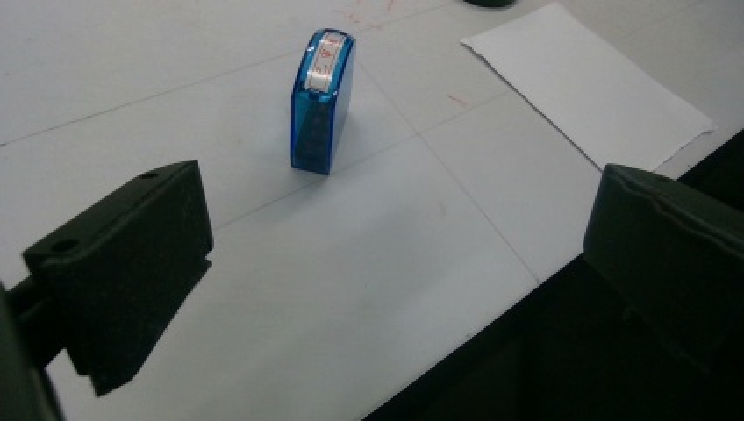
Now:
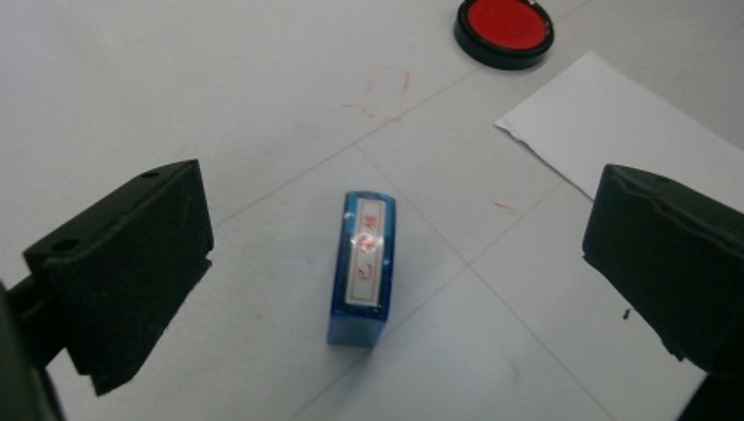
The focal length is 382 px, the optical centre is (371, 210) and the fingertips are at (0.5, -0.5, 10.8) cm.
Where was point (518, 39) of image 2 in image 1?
out of view
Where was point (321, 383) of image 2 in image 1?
[283, 191]
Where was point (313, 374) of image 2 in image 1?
[277, 185]
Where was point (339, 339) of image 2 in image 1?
[301, 166]
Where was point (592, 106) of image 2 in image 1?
[549, 42]
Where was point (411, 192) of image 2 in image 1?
[380, 78]
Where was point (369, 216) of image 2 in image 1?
[326, 51]
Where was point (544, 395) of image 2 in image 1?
[464, 229]
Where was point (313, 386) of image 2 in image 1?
[275, 192]
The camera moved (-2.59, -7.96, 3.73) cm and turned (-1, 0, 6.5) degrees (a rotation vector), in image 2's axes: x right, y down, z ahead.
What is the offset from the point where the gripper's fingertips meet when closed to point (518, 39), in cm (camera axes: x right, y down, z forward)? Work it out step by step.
Same point in image 1: out of view, so can't triangulate
Depth: about 25.6 cm
Right of the camera = (x - centre x) * depth / focal length = (518 - 371) * 25.6 / 382 = 9.9 cm
Down from the camera = (y - centre y) * depth / focal length = (39 - 210) * 25.6 / 382 = -11.5 cm
Offset = (right, down, depth) - fingertips = (9.9, -11.5, 25.6) - (0.5, -0.5, 10.8) = (9.4, -11.0, 14.8) cm
Would the fingertips close on that exact spot? no
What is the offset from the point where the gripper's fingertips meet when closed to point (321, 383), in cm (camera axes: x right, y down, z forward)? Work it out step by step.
Same point in image 1: (283, 191)
Lens distortion: small
Without the rotation = (283, 191) rotated by (1, 0, -6.5) degrees = (281, 194)
Shift in y = 194 - 383 = -189 px
Pixels from centre = 194 - 210 = -16 px
Depth = (focal length * move down - pixels from centre * move ahead) / shift = (382 * (-7.96) - (-16) * 3.73) / (-189) = (-3040.72 - (-59.68)) / (-189) = -2981.04 / (-189) = 15.8 cm
Right of the camera = (x - centre x) * depth / focal length = (321 - 371) * 15.8 / 382 = -2.1 cm
Down from the camera = (y - centre y) * depth / focal length = (383 - 210) * 15.8 / 382 = 7.2 cm
Offset = (right, down, depth) - fingertips = (-2.1, 7.2, 15.8) - (0.5, -0.5, 10.8) = (-2.6, 7.7, 5.0) cm
Would the fingertips close on that exact spot? no
